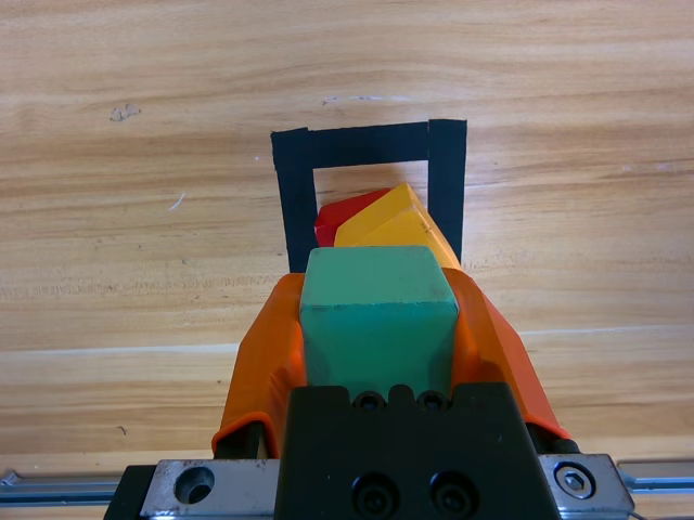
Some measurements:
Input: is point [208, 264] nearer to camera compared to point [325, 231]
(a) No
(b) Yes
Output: (a)
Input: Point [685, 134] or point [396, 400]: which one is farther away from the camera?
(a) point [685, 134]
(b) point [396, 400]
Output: (a)
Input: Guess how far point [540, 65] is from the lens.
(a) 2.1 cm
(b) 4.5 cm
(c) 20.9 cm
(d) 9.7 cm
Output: (c)
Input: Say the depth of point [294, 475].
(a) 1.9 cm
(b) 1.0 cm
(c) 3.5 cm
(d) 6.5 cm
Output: (d)
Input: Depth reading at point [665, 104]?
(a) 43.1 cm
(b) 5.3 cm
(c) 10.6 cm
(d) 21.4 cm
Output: (d)
